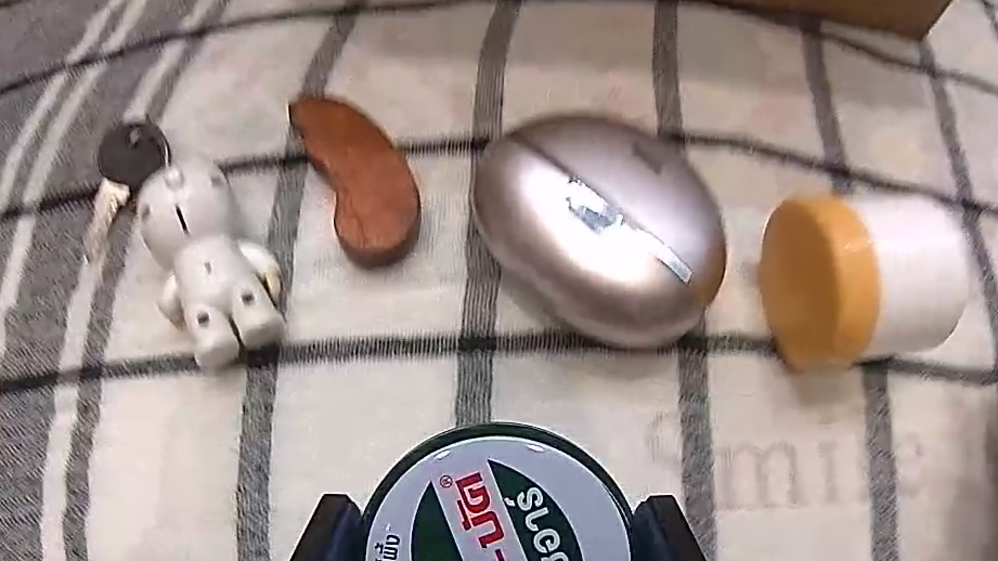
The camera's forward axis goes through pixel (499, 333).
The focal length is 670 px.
xyz of the silver mouse relative to the camera, in cm, axes x right, y down, z forward.
Answer:
2.0, -2.8, 13.8
